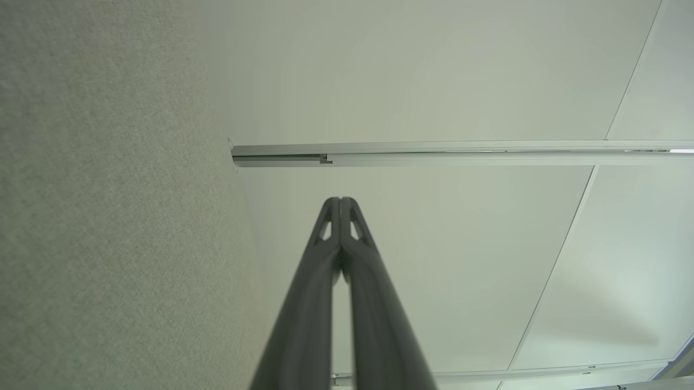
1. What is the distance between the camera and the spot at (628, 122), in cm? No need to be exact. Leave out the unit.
68
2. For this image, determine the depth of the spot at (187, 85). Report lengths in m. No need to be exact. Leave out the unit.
0.28
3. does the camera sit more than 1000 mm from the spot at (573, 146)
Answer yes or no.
No
